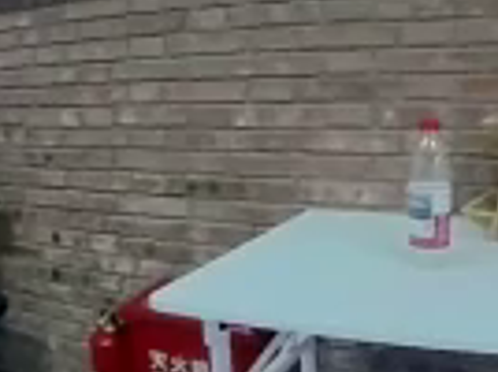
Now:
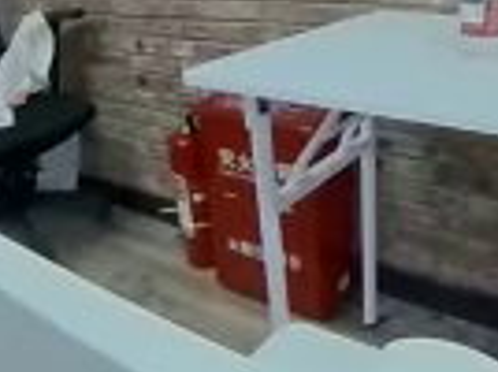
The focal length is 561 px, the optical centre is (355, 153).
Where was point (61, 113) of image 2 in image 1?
out of view
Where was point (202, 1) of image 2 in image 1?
[126, 197]
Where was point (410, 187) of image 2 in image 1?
out of view
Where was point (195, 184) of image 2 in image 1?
out of view
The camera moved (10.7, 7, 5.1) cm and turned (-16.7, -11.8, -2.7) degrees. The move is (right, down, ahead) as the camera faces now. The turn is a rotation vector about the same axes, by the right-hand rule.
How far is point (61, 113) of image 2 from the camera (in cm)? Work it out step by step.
Match in image 1: out of view, so can't triangulate
Estimated depth ≈ 157.4 cm
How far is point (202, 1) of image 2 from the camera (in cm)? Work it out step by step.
Match in image 1: (126, 197)
Lens distortion: too large to triangulate
Estimated depth ≈ 144.5 cm
